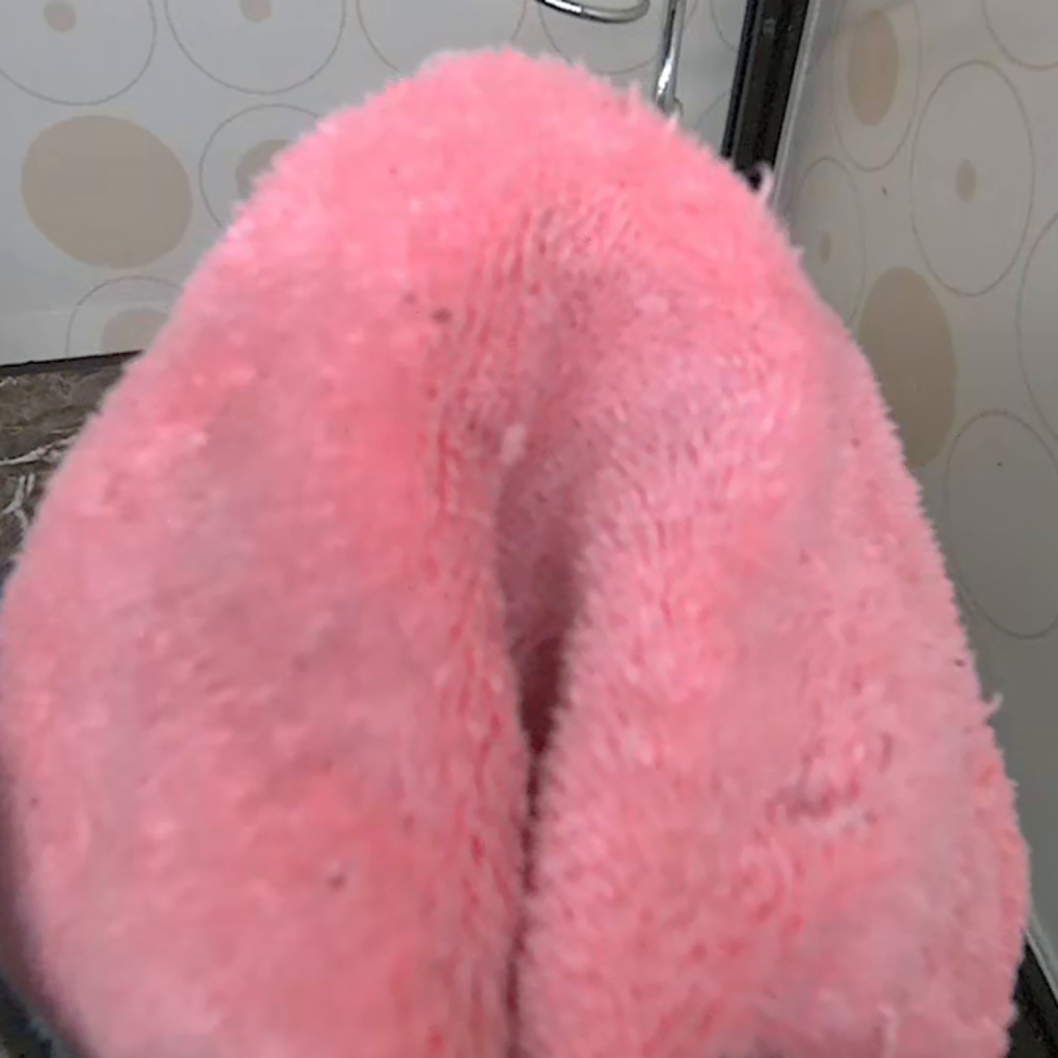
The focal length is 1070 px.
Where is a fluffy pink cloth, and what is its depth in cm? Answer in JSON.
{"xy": [477, 833], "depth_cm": 7.7}
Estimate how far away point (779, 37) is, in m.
0.675
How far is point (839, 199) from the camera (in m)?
0.655
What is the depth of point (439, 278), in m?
0.088
